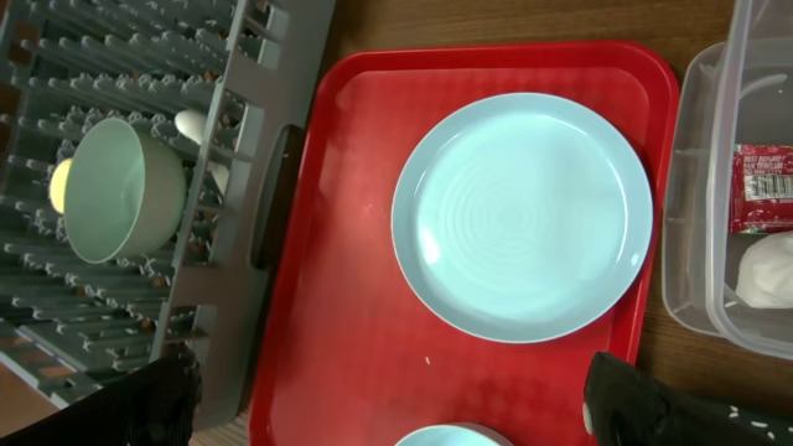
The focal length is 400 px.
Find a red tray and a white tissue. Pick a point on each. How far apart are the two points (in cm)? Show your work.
Red tray: pixel (369, 373), depth ~ 34.5 cm
White tissue: pixel (763, 290), depth ~ 21.7 cm
Offset across the image ~ 24.1 cm
Depth offset = 34.5 - 21.7 = 12.8 cm
Total distance = sqrt(offset across the image**2 + depth offset**2) = sqrt(24.1**2 + 12.8**2) = 27.3 cm
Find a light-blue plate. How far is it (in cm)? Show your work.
Location: (522, 212)
Edge pixels: (392, 218), (652, 218)
Apparent size = 652 - 392 = 260 px
Actual size ~ 18.6 cm
Distance from the camera = focal length * actual size / apparent size = 400 * 18.6 / 260 = 28.6 cm
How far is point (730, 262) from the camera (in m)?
0.235
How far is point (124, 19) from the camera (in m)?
0.476
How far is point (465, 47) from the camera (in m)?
0.332
